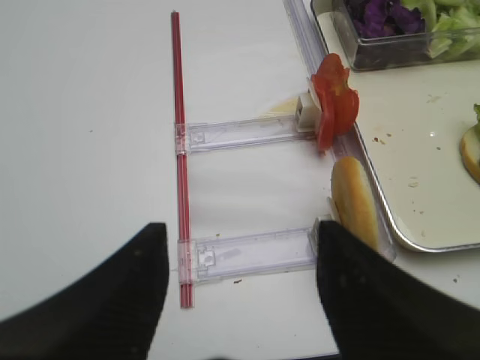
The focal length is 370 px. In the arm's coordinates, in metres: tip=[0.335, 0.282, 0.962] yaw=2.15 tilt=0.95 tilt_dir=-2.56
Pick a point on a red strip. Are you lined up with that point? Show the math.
Red strip: at (184, 209)
Going straight down, the gripper lands at: (242, 338)
Offset right in the image ≈ -0.055 m
Offset up in the image ≈ 0.114 m
Image right, in the arm's axes = (cos(yaw), sin(yaw)) = (cos(2.15), sin(2.15)) = (-0.547, 0.837)
Image up, in the arm's axes = (-sin(yaw), cos(yaw)) = (-0.837, -0.547)
Move = offset right × image right + offset up × image up = -0.055 × (-0.547, 0.837) + 0.114 × (-0.837, -0.547) = (-0.065, -0.108) m
Target = tip + move = (0.335, 0.282) + (-0.065, -0.108) = (0.270, 0.174) m
Length of the move = √((-0.065)² + (-0.108)²) = 0.126 m
Lined up (within 0.02 m)? 0.126 ≥ 0.02, so no
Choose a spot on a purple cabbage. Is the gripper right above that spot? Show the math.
Purple cabbage: at (377, 18)
Going straight down, the gripper lands at: (242, 338)
Offset right in the image ≈ 0.170 m
Offset up in the image ≈ 0.353 m
Image right, in the arm's axes = (cos(yaw), sin(yaw)) = (cos(2.15), sin(2.15)) = (-0.547, 0.837)
Image up, in the arm's axes = (-sin(yaw), cos(yaw)) = (-0.837, -0.547)
Move = offset right × image right + offset up × image up = 0.170 × (-0.547, 0.837) + 0.353 × (-0.837, -0.547) = (-0.388, -0.051) m
Target = tip + move = (0.335, 0.282) + (-0.388, -0.051) = (-0.053, 0.231) m
Length of the move = √((-0.388)² + (-0.051)²) = 0.391 m
Lined up (within 0.02 m)? 0.391 ≥ 0.02, so no
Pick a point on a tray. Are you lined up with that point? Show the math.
Tray: at (415, 115)
Going straight down, the gripper lands at: (242, 338)
Offset right in the image ≈ 0.194 m
Offset up in the image ≈ 0.222 m
Image right, in the arm's axes = (cos(yaw), sin(yaw)) = (cos(2.15), sin(2.15)) = (-0.547, 0.837)
Image up, in the arm's axes = (-sin(yaw), cos(yaw)) = (-0.837, -0.547)
Move = offset right × image right + offset up × image up = 0.194 × (-0.547, 0.837) + 0.222 × (-0.837, -0.547) = (-0.292, 0.041) m
Target = tip + move = (0.335, 0.282) + (-0.292, 0.041) = (0.043, 0.323) m
Length of the move = √((-0.292)² + 0.041²) = 0.295 m
Lined up (within 0.02 m)? 0.295 ≥ 0.02, so no
